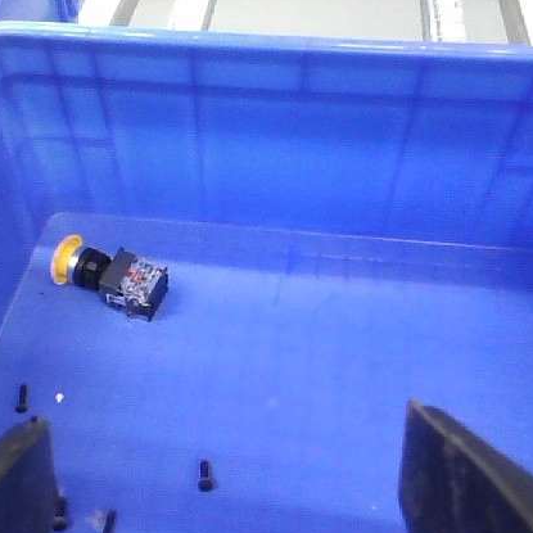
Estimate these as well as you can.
Is the gripper going to be short of the blue crate at (382, 222) even after moving 0.8 m in the direction it points? No
What left-right shift would put the TCP in line with the blue crate at (382, 222), in m? Right: 0.121 m
